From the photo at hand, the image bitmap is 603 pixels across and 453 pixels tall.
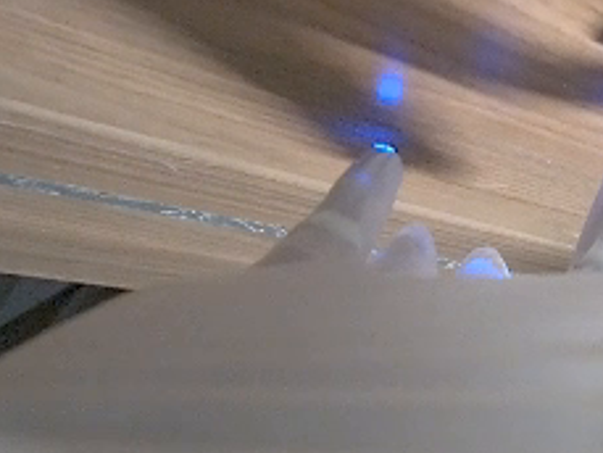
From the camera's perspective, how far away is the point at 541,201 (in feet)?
0.79

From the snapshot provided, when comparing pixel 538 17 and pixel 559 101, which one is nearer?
pixel 538 17

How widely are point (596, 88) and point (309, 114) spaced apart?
91 mm

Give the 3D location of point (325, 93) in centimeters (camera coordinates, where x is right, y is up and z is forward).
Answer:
(0.8, 3.7, 18.5)

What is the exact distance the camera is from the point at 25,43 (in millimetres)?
190

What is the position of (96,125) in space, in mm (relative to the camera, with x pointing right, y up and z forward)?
(-64, 32, 235)

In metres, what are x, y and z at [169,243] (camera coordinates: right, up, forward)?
(-0.069, -0.009, 0.388)

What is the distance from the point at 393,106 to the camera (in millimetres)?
184

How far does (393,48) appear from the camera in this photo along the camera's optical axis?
0.15m

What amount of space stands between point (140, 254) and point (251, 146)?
0.21 metres

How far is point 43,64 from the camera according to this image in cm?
20.0

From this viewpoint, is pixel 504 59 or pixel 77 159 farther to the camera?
pixel 77 159

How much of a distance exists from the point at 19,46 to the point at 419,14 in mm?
111

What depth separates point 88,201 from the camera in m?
0.33

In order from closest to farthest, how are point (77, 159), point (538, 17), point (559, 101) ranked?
point (538, 17) < point (559, 101) < point (77, 159)

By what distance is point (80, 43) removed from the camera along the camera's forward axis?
0.604ft

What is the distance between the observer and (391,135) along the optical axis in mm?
203

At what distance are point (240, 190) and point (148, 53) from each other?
4.13 inches

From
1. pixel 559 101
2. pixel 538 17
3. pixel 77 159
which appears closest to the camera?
pixel 538 17

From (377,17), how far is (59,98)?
118 millimetres

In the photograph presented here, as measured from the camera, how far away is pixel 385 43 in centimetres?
15.3

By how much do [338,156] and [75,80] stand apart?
0.265 ft
